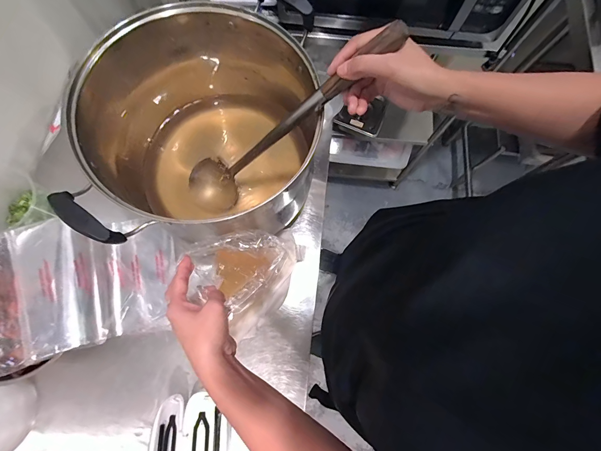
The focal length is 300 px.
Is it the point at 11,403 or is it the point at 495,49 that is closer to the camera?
the point at 11,403

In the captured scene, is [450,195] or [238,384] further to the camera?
[450,195]

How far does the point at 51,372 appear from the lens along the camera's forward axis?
1.973ft

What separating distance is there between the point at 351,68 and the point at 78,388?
0.781 metres

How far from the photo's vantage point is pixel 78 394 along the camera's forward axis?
625 mm

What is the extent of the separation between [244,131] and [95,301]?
0.415 m

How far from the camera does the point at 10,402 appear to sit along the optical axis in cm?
49.5

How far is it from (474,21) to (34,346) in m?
0.963

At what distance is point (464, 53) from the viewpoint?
0.699 metres

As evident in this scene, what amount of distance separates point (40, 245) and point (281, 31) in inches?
19.49

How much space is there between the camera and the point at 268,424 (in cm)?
30.1

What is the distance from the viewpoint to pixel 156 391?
0.714m

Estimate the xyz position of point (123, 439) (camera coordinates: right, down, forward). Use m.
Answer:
(-0.370, 0.448, 0.636)

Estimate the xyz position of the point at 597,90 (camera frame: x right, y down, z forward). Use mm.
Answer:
(299, -136, 306)

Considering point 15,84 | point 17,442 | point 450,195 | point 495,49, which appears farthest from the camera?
point 450,195

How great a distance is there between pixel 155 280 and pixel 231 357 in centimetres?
32.1

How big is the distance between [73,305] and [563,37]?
1388 mm

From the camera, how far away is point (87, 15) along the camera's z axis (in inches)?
28.32

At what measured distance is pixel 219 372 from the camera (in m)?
0.307

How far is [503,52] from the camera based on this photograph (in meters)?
0.695

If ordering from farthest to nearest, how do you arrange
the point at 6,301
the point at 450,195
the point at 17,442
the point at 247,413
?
1. the point at 450,195
2. the point at 17,442
3. the point at 6,301
4. the point at 247,413

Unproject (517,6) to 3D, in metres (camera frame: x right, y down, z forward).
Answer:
(0.427, -0.432, 0.599)

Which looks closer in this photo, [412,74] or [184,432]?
[412,74]
